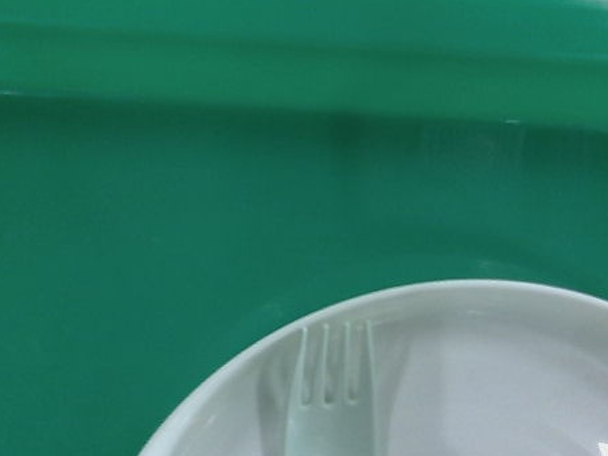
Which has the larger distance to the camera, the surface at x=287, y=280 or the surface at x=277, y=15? surface at x=287, y=280
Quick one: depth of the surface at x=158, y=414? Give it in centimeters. 16.4
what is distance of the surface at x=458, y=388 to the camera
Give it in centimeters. 15.4
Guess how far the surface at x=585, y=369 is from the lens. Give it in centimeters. 15.4
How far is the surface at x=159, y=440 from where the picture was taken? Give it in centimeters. 14.9
